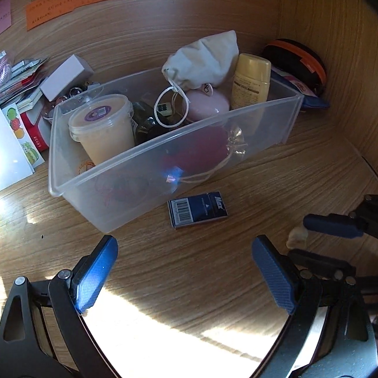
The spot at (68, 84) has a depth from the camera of 16 cm.
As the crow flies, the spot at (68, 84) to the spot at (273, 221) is 28 cm.
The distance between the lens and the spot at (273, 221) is 14 cm.
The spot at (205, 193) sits 15 cm from the camera.
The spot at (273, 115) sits 14 cm from the camera.
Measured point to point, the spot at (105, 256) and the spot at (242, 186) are 13 cm apart.
